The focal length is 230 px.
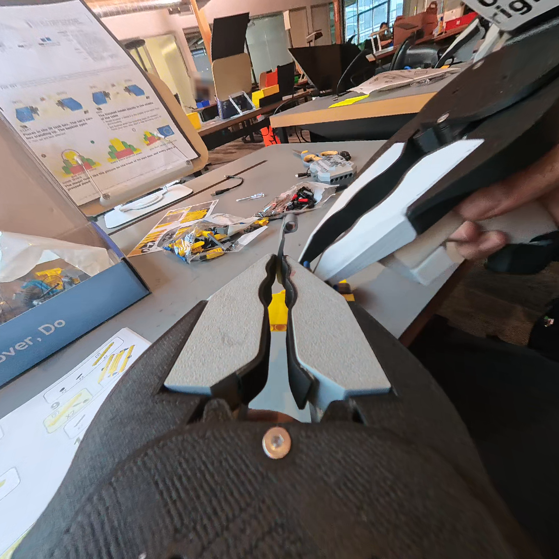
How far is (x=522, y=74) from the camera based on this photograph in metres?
0.096

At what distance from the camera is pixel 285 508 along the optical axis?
0.041 meters

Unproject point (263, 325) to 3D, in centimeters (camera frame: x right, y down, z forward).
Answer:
(-0.6, 1.7, 8.5)

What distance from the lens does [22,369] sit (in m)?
0.241

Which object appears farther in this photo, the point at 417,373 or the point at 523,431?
the point at 523,431

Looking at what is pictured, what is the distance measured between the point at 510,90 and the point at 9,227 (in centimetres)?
58.4

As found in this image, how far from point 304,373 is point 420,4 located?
24.577ft

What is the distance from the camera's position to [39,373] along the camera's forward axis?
0.238 metres

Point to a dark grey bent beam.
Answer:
[286, 233]

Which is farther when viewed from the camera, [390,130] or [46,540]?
[390,130]

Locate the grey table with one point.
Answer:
(187, 290)

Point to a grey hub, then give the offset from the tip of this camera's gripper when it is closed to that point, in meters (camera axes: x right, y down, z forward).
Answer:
(332, 172), offset (0.090, -0.164, 0.240)

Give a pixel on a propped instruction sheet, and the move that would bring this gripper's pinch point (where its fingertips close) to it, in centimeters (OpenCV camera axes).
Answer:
[84,106], offset (-39.3, -33.5, 32.1)

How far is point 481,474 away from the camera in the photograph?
0.049 m

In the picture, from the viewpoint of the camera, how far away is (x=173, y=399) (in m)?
0.062

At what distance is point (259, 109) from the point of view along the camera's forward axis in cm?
183.2

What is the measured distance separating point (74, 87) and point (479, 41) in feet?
3.116

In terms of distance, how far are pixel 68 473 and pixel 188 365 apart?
1.22 inches

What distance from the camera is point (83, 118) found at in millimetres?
470

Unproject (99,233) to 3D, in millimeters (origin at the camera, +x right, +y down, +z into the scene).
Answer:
(-302, -77, 394)

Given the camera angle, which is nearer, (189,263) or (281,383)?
(281,383)
